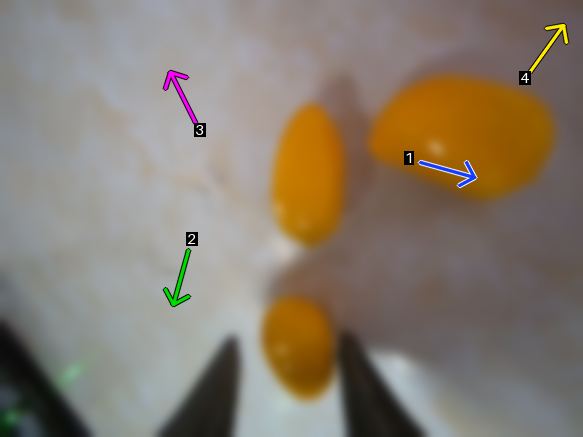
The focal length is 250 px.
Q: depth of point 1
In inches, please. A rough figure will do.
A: 2 in
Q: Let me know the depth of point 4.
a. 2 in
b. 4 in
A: a
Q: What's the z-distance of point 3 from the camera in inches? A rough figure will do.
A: 4 in
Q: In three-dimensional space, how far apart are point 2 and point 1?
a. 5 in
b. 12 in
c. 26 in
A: a
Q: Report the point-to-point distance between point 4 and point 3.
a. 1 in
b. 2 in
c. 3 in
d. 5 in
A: d
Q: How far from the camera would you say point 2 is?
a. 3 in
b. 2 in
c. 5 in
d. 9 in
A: c
